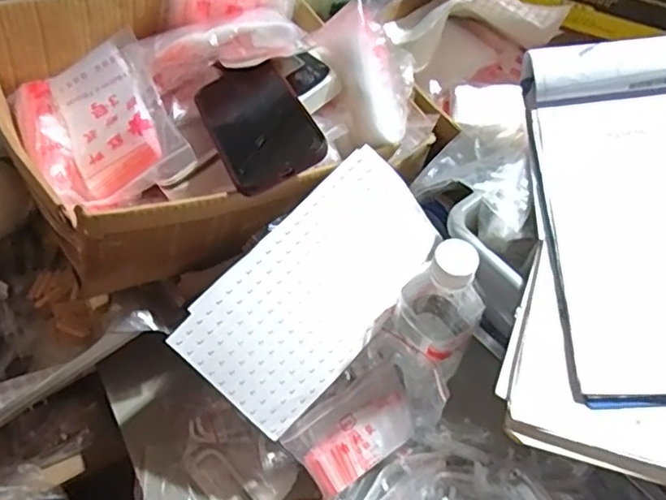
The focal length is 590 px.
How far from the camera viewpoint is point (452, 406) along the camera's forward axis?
0.59 meters

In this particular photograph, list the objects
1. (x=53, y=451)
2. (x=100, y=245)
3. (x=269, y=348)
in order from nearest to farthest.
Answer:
(x=100, y=245)
(x=269, y=348)
(x=53, y=451)

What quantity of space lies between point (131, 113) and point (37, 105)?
0.11 metres

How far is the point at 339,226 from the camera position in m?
0.52

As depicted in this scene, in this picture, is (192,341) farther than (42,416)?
No

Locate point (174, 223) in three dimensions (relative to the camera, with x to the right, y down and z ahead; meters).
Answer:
(-0.126, -0.021, 0.471)

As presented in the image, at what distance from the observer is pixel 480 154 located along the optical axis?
57.4cm

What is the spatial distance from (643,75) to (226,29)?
0.37 meters

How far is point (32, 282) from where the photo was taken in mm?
584

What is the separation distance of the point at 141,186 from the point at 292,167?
0.477 feet

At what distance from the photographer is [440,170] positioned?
59.0 cm

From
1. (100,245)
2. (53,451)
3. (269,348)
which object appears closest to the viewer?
(100,245)

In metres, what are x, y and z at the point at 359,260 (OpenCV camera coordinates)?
(0.023, 0.009, 0.520)

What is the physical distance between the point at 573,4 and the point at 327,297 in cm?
46.2

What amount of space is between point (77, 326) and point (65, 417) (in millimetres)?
134

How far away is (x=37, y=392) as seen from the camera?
0.53 meters

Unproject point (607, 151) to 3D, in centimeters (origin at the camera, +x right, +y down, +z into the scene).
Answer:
(24.2, -8.7, 52.4)

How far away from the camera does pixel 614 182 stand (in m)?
0.52

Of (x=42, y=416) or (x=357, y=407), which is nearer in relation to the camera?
(x=357, y=407)

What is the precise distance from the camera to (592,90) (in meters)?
0.53

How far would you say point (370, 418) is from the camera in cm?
52.8

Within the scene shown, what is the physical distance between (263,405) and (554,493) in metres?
0.25

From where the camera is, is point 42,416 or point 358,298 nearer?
point 358,298
